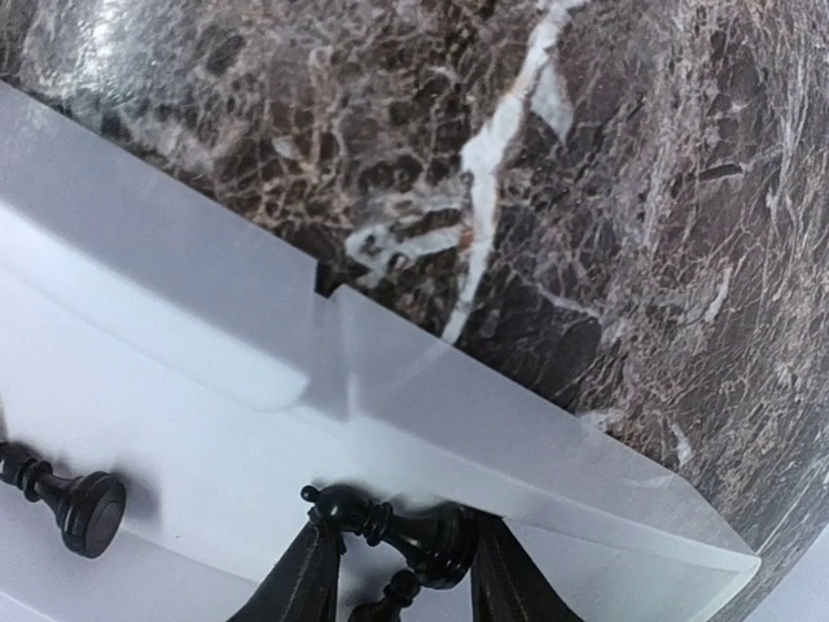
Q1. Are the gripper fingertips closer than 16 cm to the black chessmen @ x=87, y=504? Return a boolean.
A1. true

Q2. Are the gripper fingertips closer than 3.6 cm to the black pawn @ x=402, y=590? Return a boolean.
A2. true

